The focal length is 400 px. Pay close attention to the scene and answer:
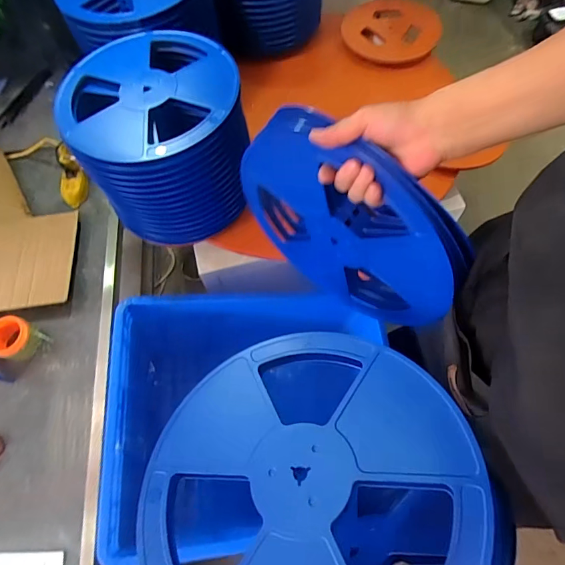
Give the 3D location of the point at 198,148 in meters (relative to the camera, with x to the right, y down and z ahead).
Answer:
(-0.142, -0.225, 0.672)

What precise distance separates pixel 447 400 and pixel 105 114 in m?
0.703

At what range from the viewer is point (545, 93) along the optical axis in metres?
0.327

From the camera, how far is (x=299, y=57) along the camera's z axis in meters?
1.135

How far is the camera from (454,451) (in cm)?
36.6

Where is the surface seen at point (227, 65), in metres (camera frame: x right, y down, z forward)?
(-0.102, -0.403, 0.741)

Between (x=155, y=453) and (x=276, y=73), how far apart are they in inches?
41.21

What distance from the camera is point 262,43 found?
1.113 m

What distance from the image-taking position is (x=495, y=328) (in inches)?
14.90

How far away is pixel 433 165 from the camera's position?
0.368 m

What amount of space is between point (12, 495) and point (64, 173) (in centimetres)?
75.3

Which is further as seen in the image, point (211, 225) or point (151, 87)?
point (211, 225)

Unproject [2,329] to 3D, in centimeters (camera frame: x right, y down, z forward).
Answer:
(-59.6, 10.0, 85.2)

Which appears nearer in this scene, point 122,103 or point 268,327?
point 122,103

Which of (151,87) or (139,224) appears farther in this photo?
(139,224)

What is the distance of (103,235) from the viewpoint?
0.972 metres

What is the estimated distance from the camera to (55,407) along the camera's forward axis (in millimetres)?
833

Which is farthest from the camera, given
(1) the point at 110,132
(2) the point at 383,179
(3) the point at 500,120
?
(1) the point at 110,132

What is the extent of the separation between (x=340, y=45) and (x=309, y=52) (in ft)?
0.303

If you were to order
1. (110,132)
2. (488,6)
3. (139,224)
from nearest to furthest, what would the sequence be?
1. (110,132)
2. (139,224)
3. (488,6)

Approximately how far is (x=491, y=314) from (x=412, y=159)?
0.169 m

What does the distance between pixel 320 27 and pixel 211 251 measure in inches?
29.96

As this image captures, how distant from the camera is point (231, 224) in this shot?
2.930 ft
